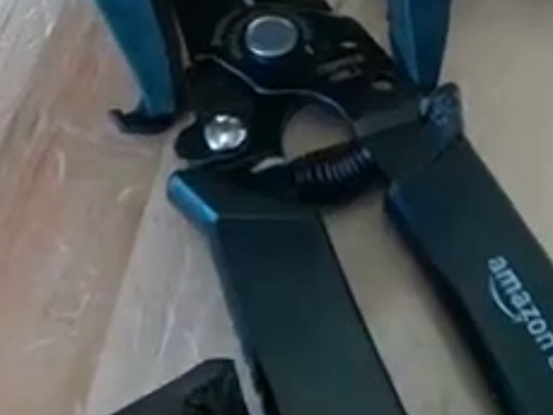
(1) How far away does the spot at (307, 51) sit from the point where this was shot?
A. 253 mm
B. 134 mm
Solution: B. 134 mm
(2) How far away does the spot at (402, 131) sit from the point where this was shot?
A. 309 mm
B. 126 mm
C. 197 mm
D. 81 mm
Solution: B. 126 mm
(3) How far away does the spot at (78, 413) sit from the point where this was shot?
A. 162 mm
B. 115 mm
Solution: B. 115 mm
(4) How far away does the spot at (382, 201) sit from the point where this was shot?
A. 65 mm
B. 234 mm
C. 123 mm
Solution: C. 123 mm
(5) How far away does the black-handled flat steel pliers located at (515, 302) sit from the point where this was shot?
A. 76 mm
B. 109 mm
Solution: B. 109 mm
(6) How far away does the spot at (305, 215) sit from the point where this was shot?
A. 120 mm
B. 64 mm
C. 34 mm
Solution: A. 120 mm
